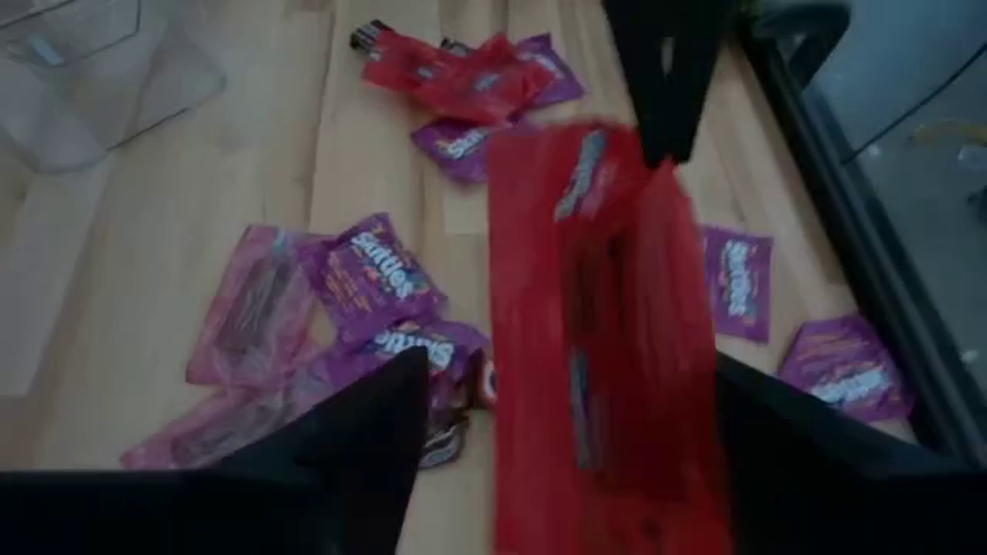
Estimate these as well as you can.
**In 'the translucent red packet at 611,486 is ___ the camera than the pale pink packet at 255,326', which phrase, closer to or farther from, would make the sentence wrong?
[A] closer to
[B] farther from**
B

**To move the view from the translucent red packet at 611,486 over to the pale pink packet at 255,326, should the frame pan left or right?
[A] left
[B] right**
A

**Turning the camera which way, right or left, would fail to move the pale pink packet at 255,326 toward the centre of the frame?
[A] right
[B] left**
A

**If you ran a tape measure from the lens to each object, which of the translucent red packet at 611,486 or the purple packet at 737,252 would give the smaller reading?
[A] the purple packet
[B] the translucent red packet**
B

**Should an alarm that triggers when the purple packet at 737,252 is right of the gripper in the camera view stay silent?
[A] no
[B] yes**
A

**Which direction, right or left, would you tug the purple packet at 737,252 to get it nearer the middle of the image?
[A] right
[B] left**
B

